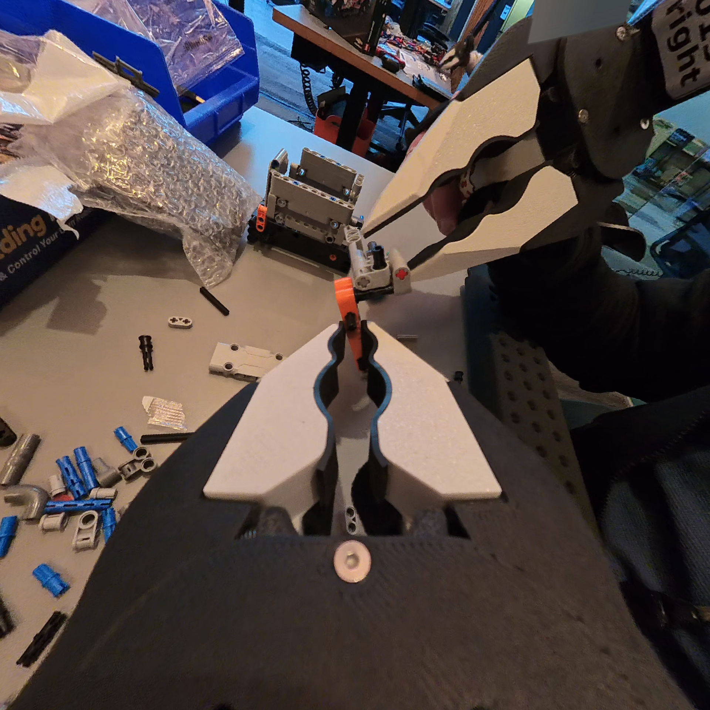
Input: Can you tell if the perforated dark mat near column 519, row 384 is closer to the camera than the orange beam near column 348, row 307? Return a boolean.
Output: false
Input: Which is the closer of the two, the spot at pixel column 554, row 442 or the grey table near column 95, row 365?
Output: the grey table near column 95, row 365
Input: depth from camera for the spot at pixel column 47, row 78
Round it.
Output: around 18cm
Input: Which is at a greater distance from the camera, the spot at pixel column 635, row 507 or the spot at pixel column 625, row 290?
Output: the spot at pixel column 625, row 290
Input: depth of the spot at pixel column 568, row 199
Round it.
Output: around 15cm
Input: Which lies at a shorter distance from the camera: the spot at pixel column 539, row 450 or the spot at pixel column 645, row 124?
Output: the spot at pixel column 645, row 124
